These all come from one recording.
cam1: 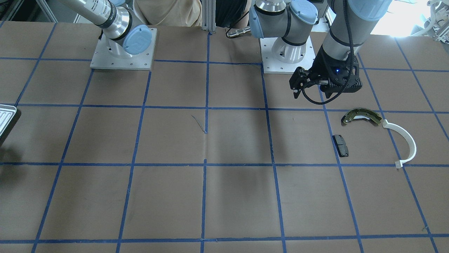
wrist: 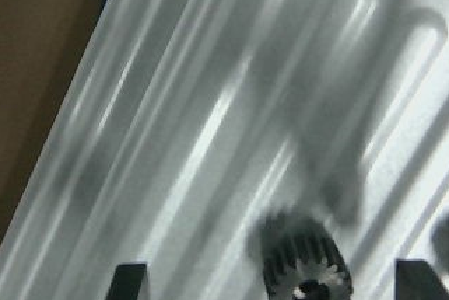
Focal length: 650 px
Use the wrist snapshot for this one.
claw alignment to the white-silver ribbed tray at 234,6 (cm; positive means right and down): [-0.9, -7.1]
